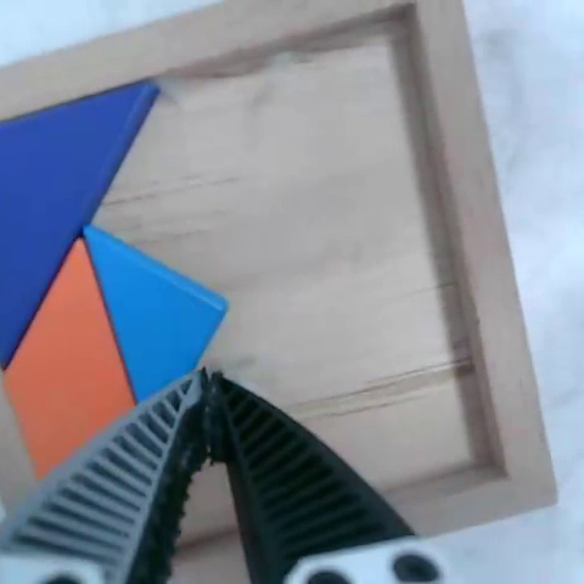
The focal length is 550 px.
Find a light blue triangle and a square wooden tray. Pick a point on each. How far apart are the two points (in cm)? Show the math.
Light blue triangle: at (155, 315), depth ≈ 10.5 cm
Square wooden tray: at (465, 242), depth ≈ 10.8 cm
Difference across the image ≈ 6.2 cm
Depth difference = 10.8 - 10.5 = 0.3 cm
Straight-line distance = sqrt(difference across the image^2 + depth difference^2) = sqrt(6.2^2 + 0.3^2) = 6.2 cm
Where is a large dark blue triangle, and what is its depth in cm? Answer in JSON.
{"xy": [22, 200], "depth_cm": 10.0}
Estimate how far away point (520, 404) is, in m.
0.115
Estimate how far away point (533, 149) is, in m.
0.108
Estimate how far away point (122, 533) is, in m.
0.085
